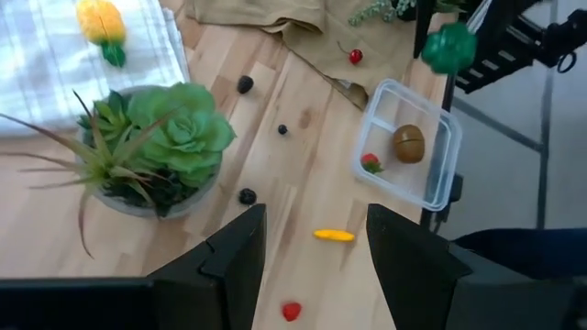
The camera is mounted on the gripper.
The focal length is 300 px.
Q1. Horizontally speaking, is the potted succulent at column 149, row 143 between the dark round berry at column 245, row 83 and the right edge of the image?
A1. No

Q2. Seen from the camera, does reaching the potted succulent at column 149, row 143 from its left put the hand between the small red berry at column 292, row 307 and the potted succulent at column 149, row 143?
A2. No

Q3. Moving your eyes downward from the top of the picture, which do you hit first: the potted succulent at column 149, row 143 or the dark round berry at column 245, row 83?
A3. The dark round berry

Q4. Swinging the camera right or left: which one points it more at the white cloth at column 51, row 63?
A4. Left

